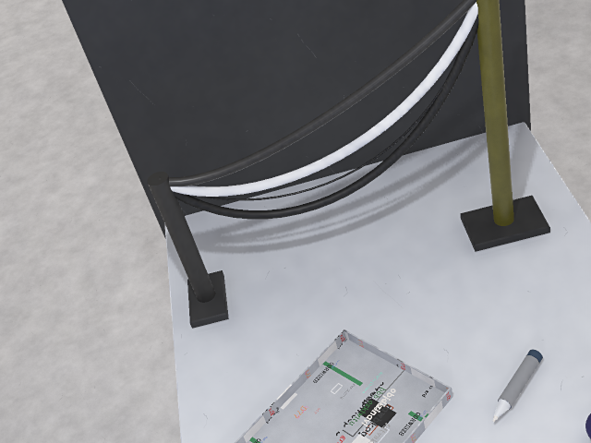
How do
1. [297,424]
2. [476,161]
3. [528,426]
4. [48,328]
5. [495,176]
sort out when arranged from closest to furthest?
1. [528,426]
2. [297,424]
3. [495,176]
4. [476,161]
5. [48,328]

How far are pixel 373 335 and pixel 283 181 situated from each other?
248 mm

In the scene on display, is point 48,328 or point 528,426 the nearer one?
point 528,426

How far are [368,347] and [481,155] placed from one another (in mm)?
437

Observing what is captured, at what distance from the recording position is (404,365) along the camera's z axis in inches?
45.05

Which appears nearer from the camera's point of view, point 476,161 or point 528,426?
point 528,426

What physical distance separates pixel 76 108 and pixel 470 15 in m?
2.757

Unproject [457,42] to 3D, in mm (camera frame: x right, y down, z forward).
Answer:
(203, -223, 1093)

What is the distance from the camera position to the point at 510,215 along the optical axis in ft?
4.212

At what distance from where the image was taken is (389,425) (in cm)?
109.7

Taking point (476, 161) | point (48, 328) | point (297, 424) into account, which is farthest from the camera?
point (48, 328)

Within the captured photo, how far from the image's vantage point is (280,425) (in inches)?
44.64

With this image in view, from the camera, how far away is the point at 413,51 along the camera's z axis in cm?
109.3

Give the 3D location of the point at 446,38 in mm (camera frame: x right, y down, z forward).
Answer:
(235, -285, 1360)

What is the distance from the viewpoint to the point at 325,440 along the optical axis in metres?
1.101

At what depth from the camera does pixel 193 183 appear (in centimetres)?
117.6

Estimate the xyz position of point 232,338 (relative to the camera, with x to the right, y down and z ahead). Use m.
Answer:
(-0.092, 0.169, 1.268)

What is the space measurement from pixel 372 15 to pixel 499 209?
0.347 meters

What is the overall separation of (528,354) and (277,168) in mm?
547

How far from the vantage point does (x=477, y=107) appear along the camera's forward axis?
1.454 meters

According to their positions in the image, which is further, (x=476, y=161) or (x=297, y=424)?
(x=476, y=161)

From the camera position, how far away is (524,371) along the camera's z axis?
1.095 m

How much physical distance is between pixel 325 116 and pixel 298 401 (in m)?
0.376
